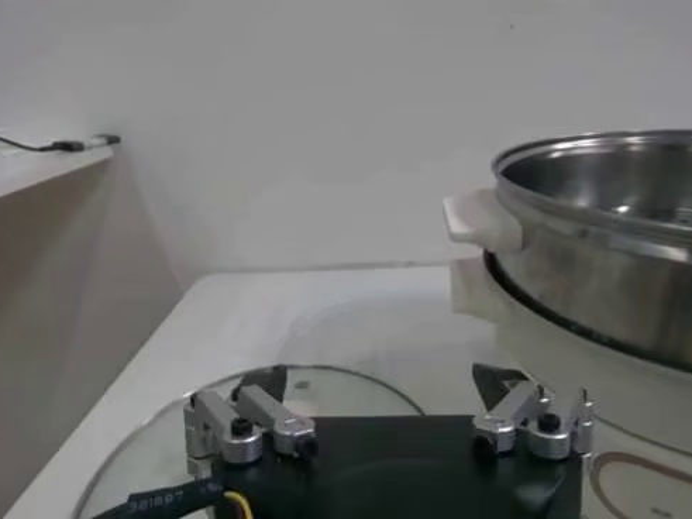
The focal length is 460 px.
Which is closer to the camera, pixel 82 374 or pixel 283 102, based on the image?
pixel 283 102

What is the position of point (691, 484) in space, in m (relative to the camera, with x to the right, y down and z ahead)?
(0.186, 0.121, 0.240)

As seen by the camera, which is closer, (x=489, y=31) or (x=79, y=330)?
(x=489, y=31)

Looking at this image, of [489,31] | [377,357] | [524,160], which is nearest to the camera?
[524,160]

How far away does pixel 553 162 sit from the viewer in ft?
1.313

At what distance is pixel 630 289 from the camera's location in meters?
0.225

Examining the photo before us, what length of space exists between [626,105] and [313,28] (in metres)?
0.423

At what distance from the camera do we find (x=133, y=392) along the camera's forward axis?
48.1cm

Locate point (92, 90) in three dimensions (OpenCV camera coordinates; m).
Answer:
(-0.347, -0.230, 0.639)

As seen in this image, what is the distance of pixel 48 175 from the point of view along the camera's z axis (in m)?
0.539

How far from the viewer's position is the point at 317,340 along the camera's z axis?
0.542 metres

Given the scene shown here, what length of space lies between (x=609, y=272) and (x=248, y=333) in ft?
1.403

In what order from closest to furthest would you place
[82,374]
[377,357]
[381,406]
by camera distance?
[381,406], [377,357], [82,374]

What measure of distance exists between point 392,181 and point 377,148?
51 millimetres

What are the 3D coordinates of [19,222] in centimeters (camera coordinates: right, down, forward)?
(-50.4, -5.7, 72.0)

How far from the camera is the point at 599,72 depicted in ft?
1.930

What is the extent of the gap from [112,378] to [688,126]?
98.6 centimetres

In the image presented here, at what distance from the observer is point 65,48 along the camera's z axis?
62.0cm

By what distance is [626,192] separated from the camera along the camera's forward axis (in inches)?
16.16

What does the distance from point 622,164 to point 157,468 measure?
482 millimetres

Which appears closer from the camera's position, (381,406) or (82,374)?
(381,406)

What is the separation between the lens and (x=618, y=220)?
22.0cm

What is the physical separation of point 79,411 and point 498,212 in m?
0.875
